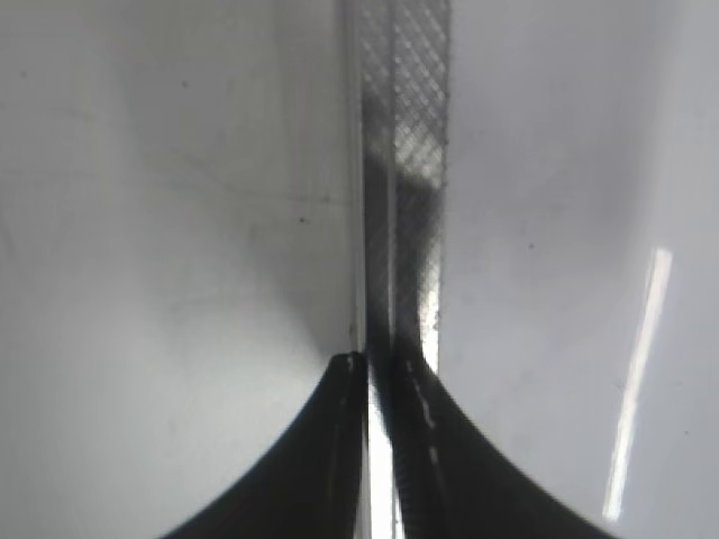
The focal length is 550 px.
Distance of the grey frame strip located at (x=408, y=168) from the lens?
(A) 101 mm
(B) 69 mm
(A)
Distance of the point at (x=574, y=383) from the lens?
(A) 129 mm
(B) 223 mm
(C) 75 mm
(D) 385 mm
(A)
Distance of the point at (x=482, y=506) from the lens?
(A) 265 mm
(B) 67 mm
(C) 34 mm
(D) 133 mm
(B)
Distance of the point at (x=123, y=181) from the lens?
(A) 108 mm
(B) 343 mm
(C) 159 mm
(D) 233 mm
(A)
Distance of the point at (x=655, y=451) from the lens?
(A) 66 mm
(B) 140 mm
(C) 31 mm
(B)
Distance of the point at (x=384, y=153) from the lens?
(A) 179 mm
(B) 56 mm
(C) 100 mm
(C)
